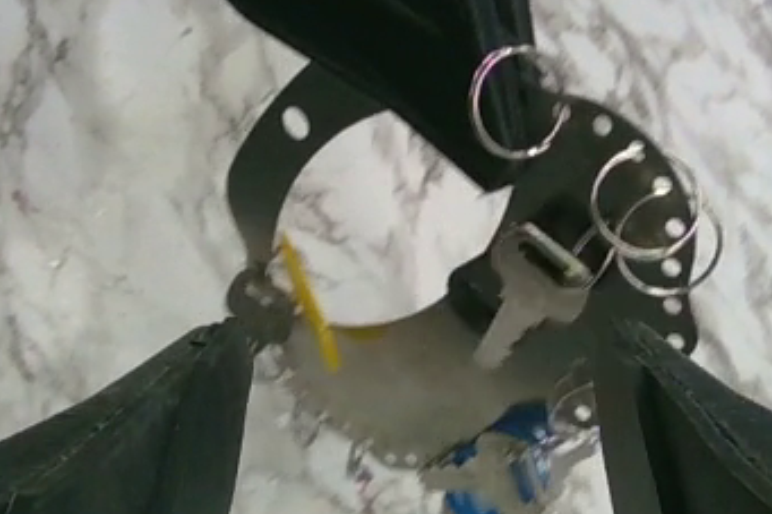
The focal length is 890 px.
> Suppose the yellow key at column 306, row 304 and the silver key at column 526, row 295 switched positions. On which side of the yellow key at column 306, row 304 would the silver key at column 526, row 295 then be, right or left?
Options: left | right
left
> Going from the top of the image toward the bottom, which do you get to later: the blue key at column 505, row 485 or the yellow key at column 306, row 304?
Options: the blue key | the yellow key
the blue key
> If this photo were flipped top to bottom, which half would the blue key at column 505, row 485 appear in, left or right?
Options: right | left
right
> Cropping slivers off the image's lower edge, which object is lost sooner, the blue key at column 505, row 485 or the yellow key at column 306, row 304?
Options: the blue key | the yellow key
the blue key
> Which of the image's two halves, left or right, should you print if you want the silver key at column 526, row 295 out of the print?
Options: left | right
left
